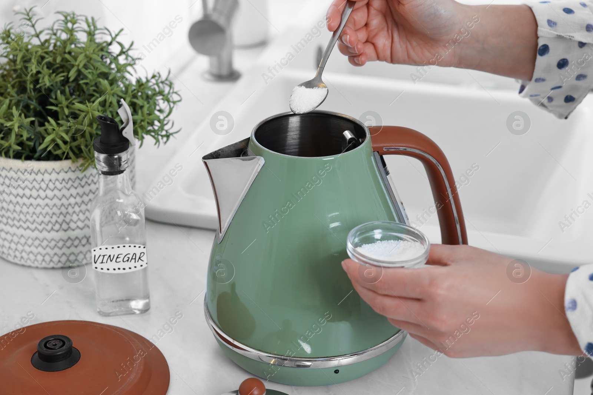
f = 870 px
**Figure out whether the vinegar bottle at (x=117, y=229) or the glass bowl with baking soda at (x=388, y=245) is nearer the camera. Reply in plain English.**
Looking at the glass bowl with baking soda at (x=388, y=245) and the vinegar bottle at (x=117, y=229), what sits nearer the lens is the glass bowl with baking soda.

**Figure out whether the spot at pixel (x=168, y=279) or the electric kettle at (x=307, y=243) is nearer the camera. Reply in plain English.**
Looking at the electric kettle at (x=307, y=243) and the spot at pixel (x=168, y=279), what sits nearer the lens is the electric kettle at (x=307, y=243).

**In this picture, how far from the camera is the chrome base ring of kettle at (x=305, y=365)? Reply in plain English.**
The chrome base ring of kettle at (x=305, y=365) lies at roughly 69.5 cm from the camera.

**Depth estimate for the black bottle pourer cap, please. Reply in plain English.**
The black bottle pourer cap lies at roughly 73.3 cm from the camera.

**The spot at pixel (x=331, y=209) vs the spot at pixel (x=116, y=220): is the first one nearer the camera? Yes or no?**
Yes

